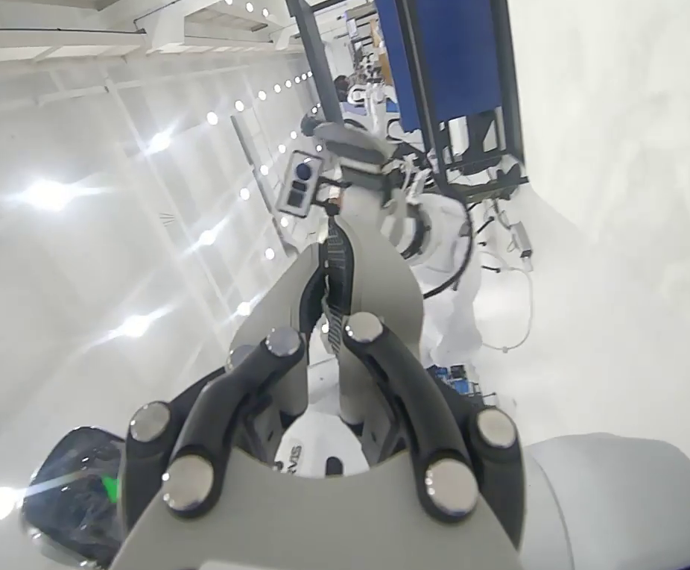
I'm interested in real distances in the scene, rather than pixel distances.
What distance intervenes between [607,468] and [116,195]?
4730 mm

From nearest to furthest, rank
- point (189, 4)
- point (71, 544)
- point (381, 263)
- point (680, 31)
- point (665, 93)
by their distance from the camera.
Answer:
point (381, 263) → point (680, 31) → point (665, 93) → point (71, 544) → point (189, 4)

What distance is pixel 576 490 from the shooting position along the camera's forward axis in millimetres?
455

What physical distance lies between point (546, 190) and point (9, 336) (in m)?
4.457

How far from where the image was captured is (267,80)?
624.6 cm

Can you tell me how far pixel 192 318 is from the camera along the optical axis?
4787 mm

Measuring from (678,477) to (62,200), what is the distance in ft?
15.209

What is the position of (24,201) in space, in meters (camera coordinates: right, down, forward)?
(-3.182, -0.809, 3.154)

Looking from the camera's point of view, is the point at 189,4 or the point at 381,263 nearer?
the point at 381,263

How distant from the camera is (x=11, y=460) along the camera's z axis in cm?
323.6

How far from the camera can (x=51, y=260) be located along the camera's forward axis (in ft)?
11.145

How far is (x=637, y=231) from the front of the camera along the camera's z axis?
39.6cm

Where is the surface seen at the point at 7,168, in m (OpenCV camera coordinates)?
(-3.277, -1.102, 3.011)

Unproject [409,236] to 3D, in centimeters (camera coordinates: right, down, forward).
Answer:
(7.2, -5.1, 37.6)

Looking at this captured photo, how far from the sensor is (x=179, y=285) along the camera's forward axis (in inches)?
182.19

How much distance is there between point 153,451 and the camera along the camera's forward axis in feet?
0.230

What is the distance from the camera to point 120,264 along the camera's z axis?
156.77 inches

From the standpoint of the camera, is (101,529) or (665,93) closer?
(665,93)

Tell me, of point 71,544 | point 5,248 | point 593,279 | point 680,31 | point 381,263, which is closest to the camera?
point 381,263

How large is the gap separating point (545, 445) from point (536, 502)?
9.0 cm

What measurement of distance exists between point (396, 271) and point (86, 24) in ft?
17.422

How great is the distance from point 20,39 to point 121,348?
3.315 meters

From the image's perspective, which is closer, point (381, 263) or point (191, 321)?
point (381, 263)
